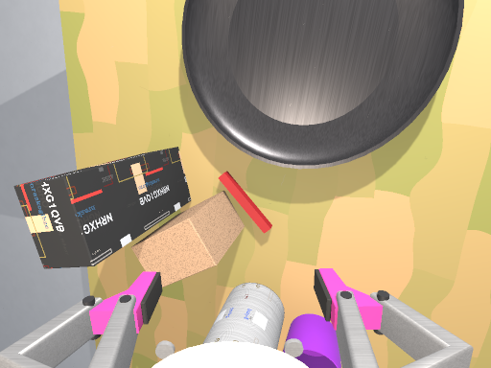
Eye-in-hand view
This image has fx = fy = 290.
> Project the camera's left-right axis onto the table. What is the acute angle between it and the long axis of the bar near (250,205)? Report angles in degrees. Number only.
49
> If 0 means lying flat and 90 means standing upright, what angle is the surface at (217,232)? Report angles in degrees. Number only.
90
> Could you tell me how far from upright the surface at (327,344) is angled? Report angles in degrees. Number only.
3
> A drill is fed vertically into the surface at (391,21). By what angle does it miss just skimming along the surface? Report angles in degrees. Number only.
90
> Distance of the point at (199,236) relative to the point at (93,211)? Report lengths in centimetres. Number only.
8
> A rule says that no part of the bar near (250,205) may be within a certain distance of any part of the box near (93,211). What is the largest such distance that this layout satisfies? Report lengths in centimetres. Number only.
4
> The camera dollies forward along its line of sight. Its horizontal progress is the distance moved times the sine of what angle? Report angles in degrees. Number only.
22
